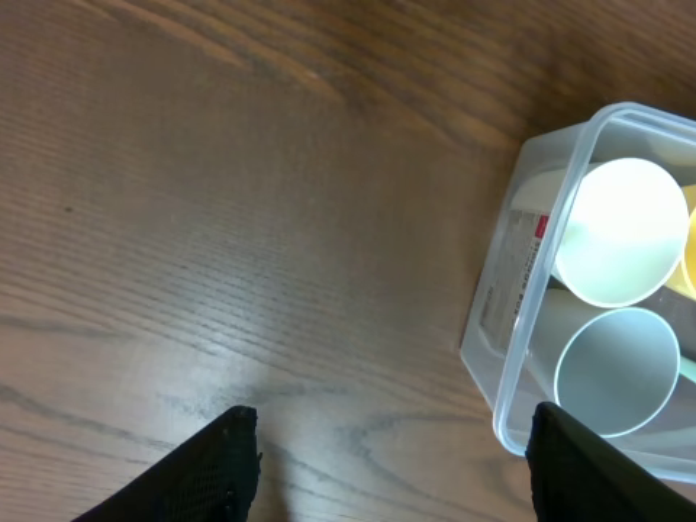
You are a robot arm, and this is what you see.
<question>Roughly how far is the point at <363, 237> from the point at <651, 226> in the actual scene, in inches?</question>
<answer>Roughly 7 inches.</answer>
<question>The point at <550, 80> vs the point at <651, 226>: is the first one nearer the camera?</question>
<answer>nope</answer>
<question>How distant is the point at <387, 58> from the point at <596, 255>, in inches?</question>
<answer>~7 inches</answer>
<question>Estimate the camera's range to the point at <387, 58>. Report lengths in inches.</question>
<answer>It's 11 inches away.</answer>
